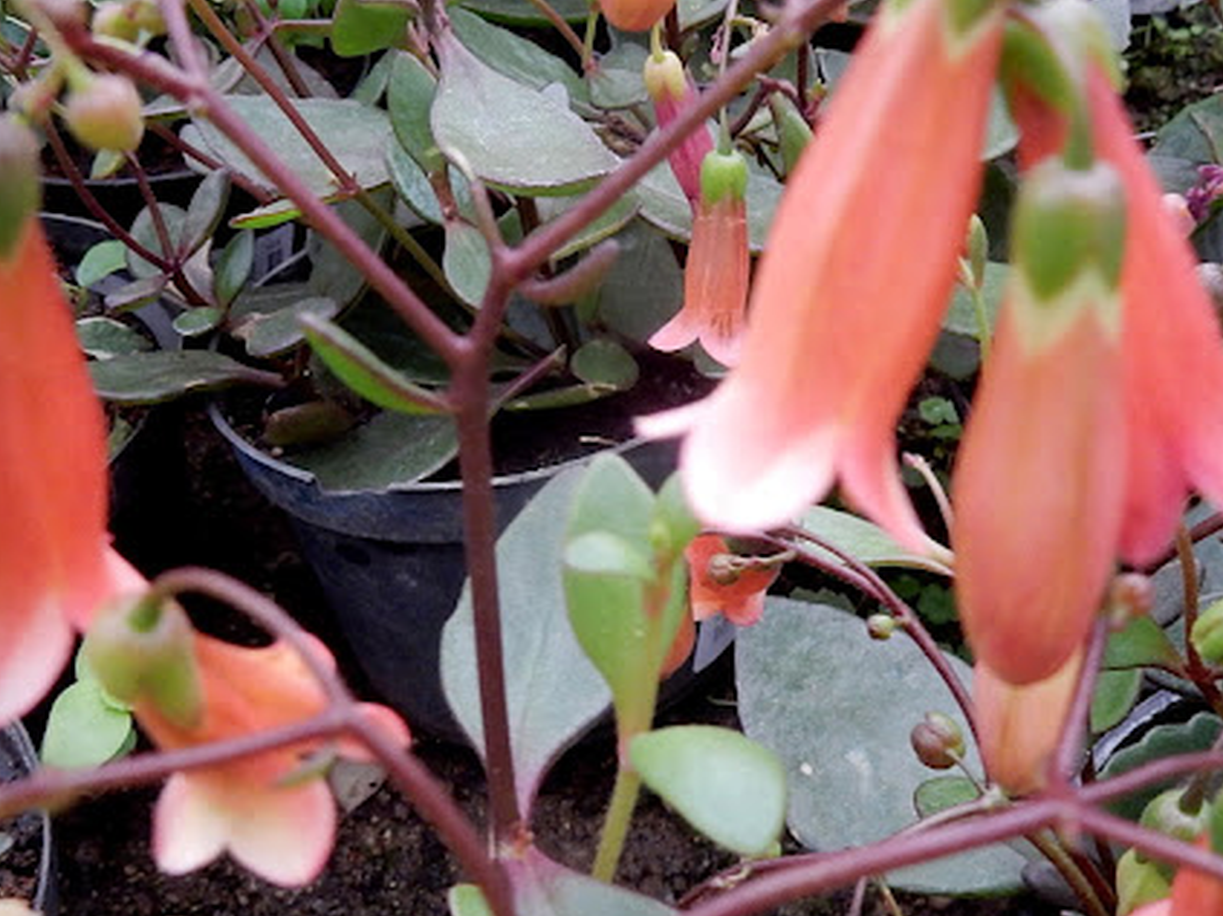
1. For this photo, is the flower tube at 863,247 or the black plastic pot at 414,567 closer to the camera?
The flower tube.
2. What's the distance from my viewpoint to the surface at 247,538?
Roughly 10.5 in.
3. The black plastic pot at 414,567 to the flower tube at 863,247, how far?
Roughly 4.8 in.
